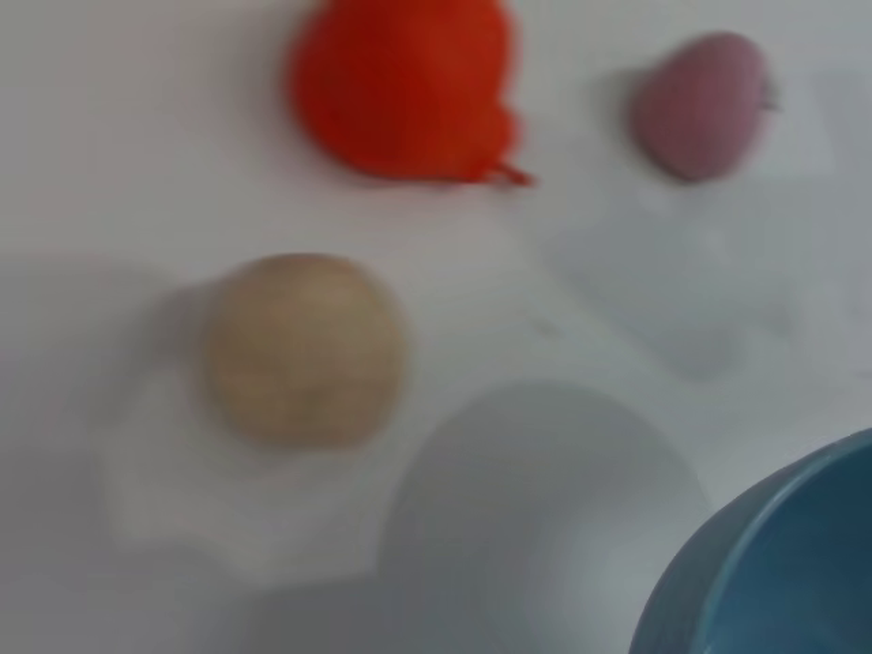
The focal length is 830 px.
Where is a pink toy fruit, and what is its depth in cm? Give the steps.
Pixel: (702, 105)
Edge pixels: (661, 62), (752, 147)
Size in pixels = √((752 - 661)² + (147 - 62)²) = 125 px
Physical size ≈ 5.4 cm
Depth = focal length · physical size / size in pixels = 830 · 5.4 / 125 = 35.9 cm
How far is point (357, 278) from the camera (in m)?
0.244
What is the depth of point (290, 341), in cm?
22.6
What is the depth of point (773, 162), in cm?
41.5
